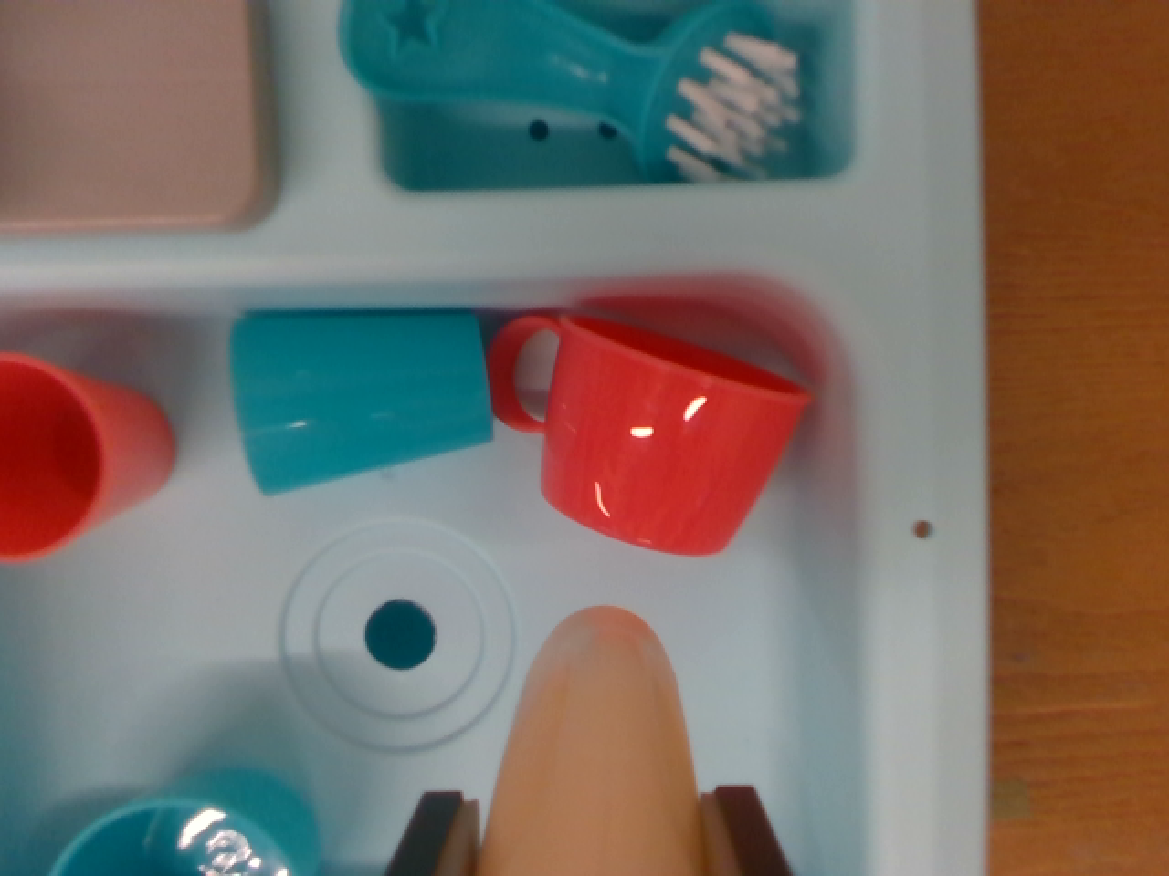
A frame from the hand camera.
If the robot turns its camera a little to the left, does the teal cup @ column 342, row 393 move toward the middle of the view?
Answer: yes
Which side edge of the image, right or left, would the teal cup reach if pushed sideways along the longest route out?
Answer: right
